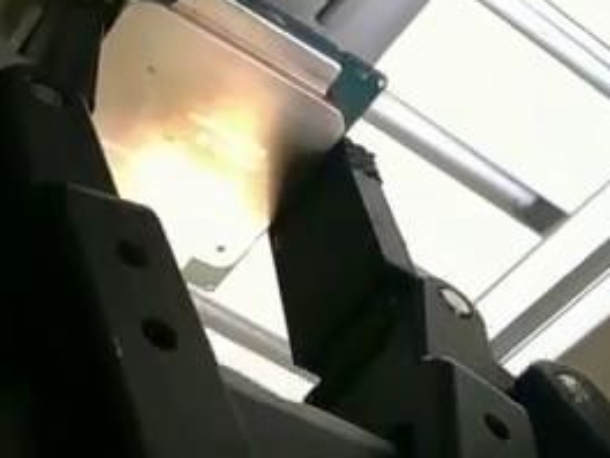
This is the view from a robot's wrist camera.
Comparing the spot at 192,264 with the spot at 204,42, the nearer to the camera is the spot at 204,42.
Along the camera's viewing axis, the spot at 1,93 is 10.9cm out.
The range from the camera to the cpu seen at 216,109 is 14.3cm.
